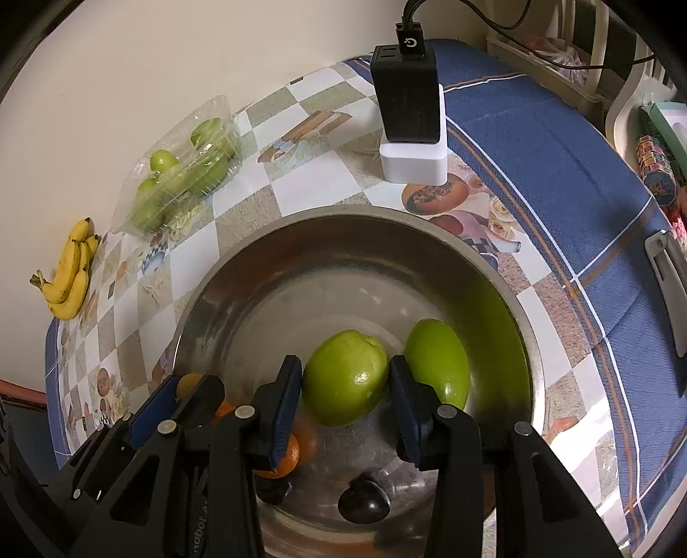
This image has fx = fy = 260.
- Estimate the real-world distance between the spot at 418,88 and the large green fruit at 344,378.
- 15.9 cm
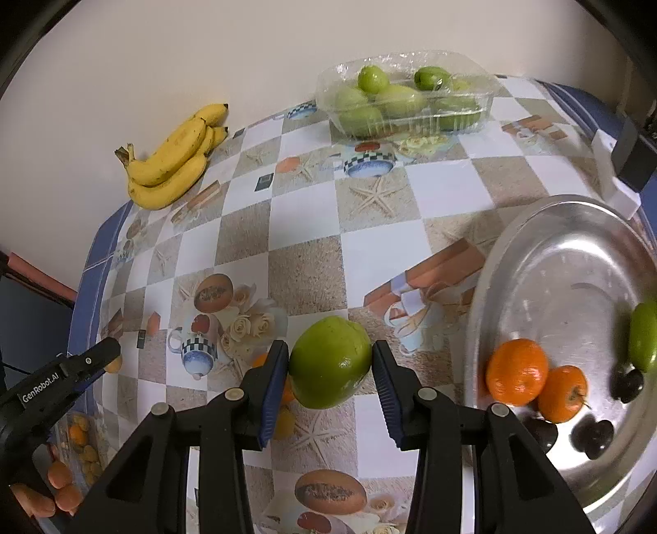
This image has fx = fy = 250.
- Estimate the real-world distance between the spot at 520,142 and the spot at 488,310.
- 20.7 cm
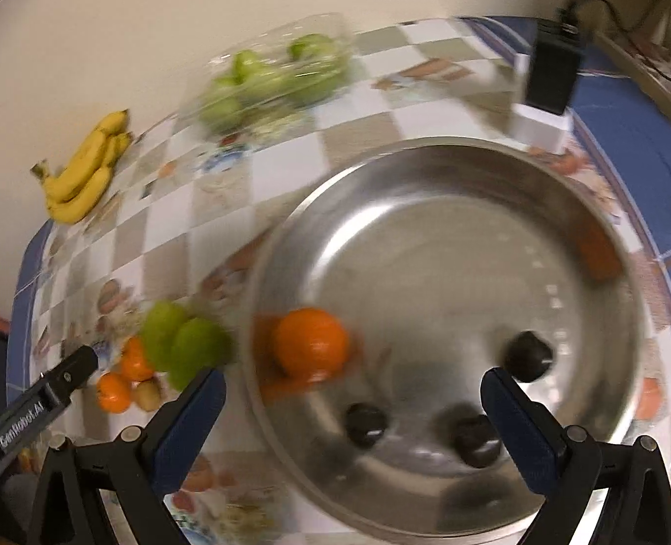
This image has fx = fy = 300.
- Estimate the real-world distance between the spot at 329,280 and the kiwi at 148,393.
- 16.7 cm
